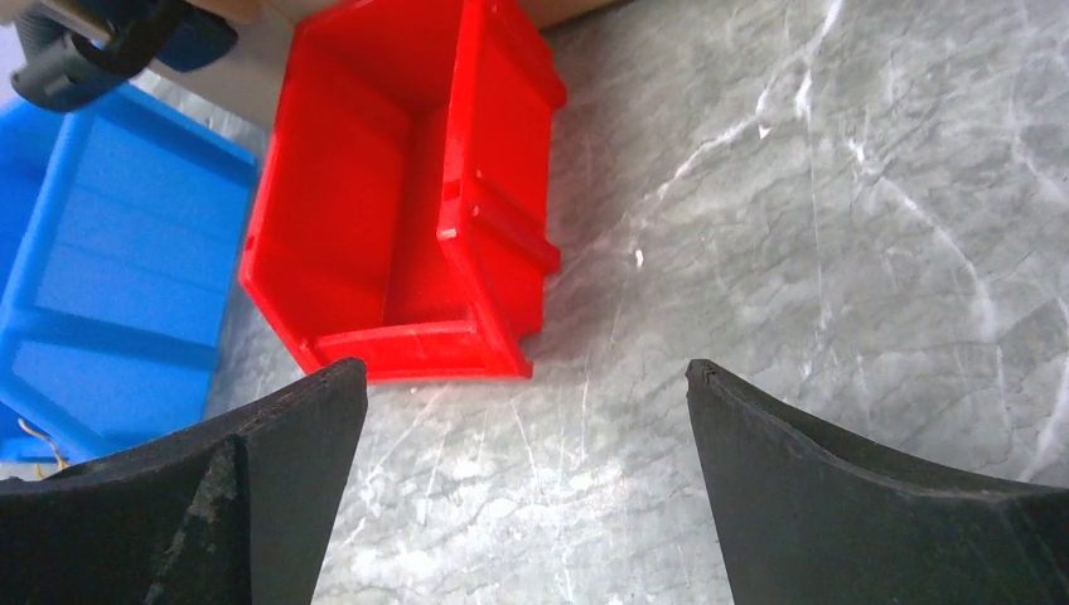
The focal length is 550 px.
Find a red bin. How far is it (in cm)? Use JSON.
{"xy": [398, 261], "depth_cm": 30.2}
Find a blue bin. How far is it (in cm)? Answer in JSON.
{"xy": [127, 188], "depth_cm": 32.5}
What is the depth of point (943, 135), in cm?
19.1
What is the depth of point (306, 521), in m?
0.112
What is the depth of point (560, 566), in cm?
21.3
